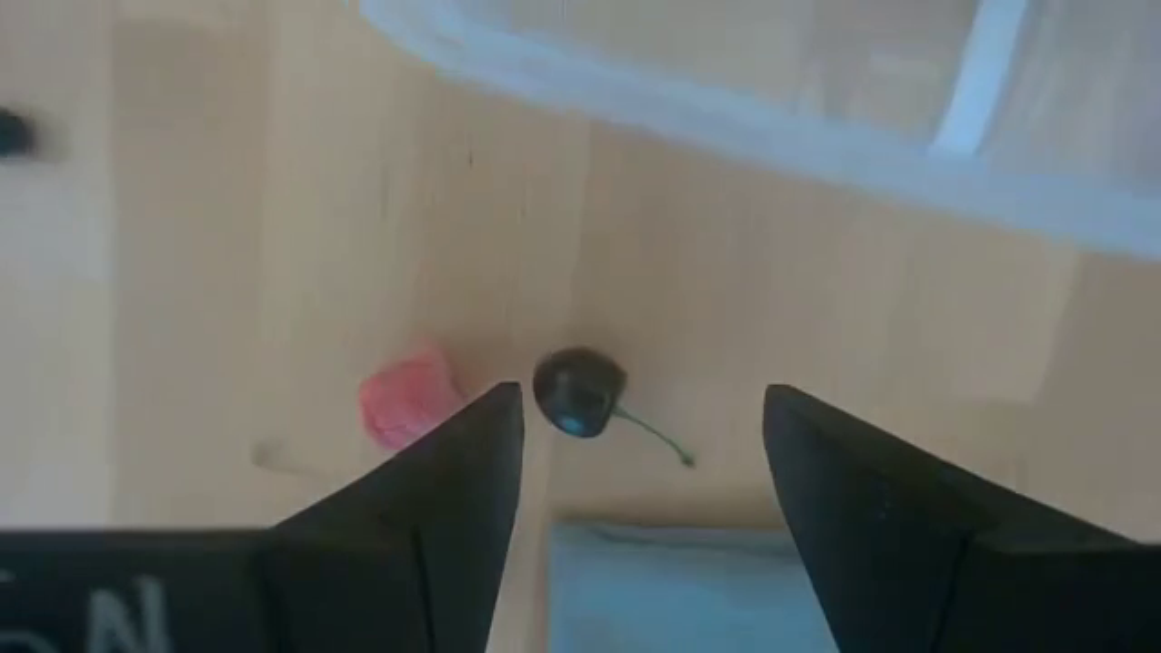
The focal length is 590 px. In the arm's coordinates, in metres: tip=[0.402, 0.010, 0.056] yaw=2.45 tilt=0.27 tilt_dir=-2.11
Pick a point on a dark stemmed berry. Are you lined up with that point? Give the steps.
Dark stemmed berry: at (581, 394)
Going straight down, the gripper lands at: (627, 376)
Error right in the image ≈ -0.012 m
Error up in the image ≈ -0.004 m
Image right, in the arm's axes = (cos(yaw), sin(yaw)) = (cos(2.45), sin(2.45)) = (-0.770, 0.638)
Image up, in the arm's axes = (-sin(yaw), cos(yaw)) = (-0.638, -0.770)
Move = error right × image right + error up × image up = -0.012 × (-0.770, 0.638) + (-0.004) × (-0.638, -0.770) = (0.012, -0.005) m
Goal = tip + move = (0.402, 0.010) + (0.012, -0.005) = (0.414, 0.005) m
Length of the move = √(0.012² + (-0.005)²) = 0.013 m
Lined up (within 0.02 m)? 0.013 < 0.02, so yes
